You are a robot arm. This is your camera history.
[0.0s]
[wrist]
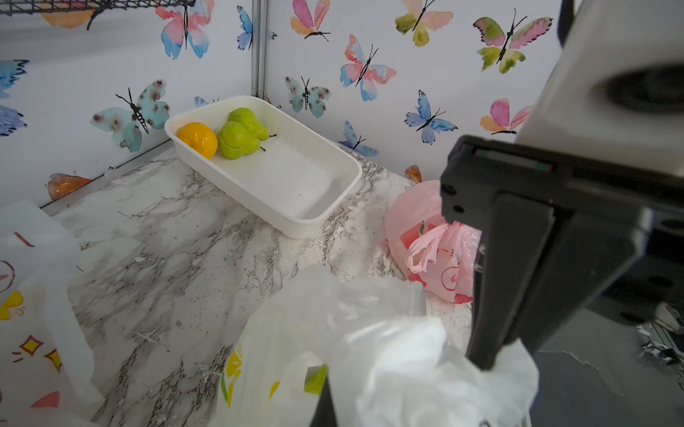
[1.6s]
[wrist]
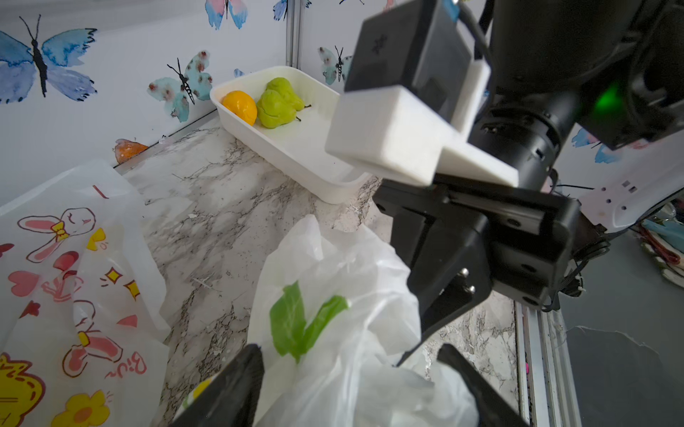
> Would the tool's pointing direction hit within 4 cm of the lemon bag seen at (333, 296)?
Yes
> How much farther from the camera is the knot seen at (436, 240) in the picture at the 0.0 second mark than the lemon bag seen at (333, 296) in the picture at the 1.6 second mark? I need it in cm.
33.0 cm
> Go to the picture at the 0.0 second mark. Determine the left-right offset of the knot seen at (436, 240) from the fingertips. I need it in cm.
15.8 cm right
